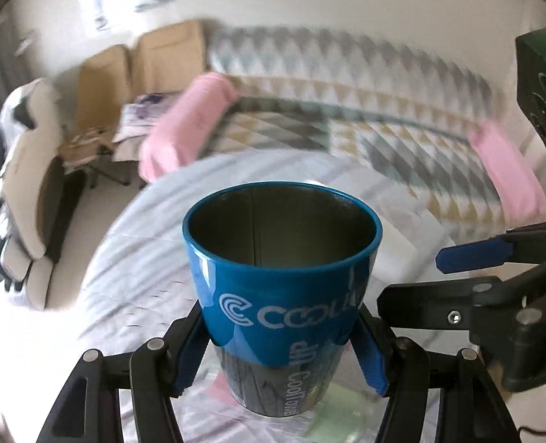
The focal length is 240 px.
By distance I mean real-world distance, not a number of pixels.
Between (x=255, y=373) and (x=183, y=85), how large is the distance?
4.723ft

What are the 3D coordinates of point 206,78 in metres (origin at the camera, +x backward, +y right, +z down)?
(-0.960, -0.317, -0.688)

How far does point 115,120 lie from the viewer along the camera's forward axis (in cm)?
127.1

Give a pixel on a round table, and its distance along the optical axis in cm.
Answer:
(135,251), 29.1 cm

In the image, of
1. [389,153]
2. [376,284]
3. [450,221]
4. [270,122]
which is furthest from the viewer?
[270,122]

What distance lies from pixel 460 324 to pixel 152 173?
0.91m

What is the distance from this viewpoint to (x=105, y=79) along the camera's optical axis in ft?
3.64

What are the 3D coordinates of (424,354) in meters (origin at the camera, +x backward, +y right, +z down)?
(-0.061, 0.053, 0.046)

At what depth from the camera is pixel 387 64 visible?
0.86 metres

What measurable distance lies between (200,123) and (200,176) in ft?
2.00

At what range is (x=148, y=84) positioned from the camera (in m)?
1.14

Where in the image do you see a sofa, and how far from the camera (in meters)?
[361,108], 1.023 meters

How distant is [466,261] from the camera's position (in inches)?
4.78

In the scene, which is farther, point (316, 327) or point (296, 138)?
point (296, 138)

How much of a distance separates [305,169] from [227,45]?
1006 millimetres

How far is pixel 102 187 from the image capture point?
55.99 inches

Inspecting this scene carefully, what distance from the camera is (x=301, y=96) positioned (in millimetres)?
1045

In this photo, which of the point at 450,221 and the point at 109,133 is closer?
the point at 450,221

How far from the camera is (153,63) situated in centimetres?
104.9
